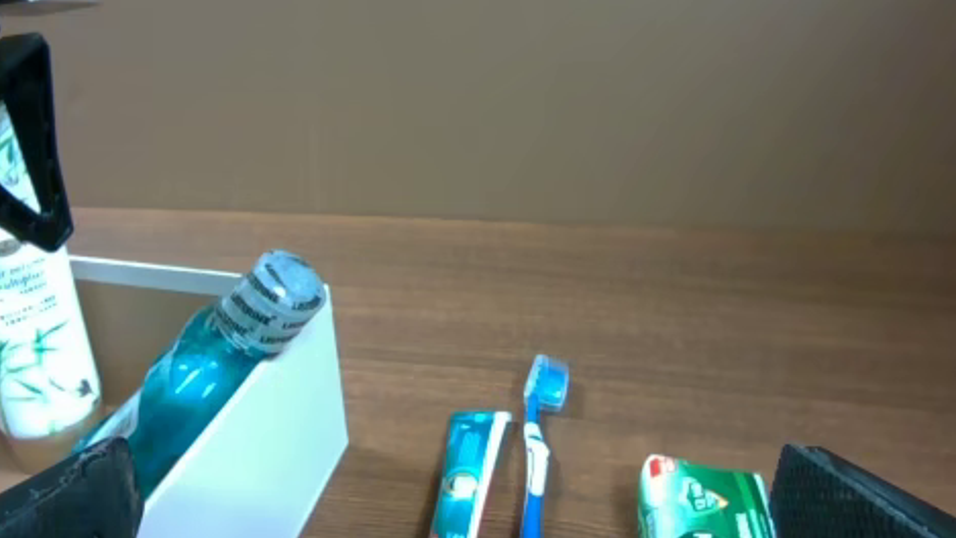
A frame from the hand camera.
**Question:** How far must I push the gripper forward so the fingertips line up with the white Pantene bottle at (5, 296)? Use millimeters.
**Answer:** About 192 millimeters, forward only.

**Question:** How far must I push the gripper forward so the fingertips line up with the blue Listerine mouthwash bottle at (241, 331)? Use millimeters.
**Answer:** About 140 millimeters, forward only.

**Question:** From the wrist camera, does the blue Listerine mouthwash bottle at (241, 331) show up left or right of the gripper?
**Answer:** For the blue Listerine mouthwash bottle at (241, 331), it's left.

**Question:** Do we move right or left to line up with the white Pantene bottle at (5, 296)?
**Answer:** Left, no doubt.

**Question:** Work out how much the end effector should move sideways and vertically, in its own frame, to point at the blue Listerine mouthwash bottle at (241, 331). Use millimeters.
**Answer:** To line the gripper up with the blue Listerine mouthwash bottle at (241, 331) in its own frame, it should move 89 millimeters to the left and 68 millimeters down.

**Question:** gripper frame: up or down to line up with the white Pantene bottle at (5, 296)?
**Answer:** To aim directly at the white Pantene bottle at (5, 296), the end effector must shift, in its own frame, down.

